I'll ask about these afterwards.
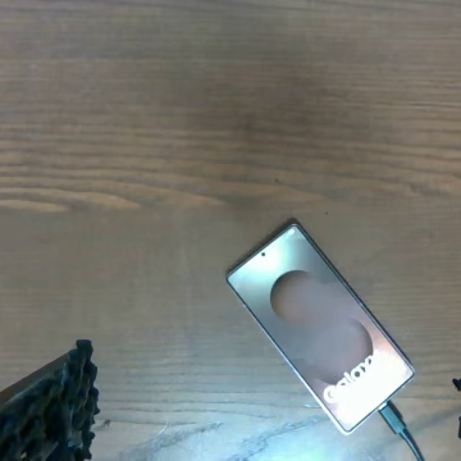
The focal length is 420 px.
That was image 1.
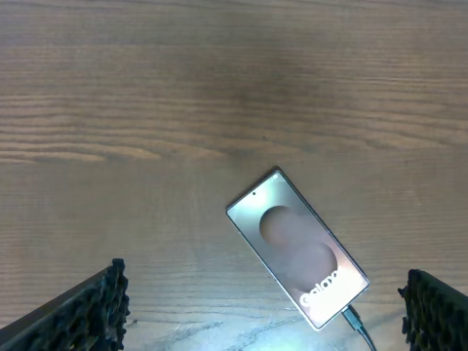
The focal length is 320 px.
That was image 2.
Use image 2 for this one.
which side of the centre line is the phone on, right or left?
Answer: Right.
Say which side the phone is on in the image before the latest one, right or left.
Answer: Right.
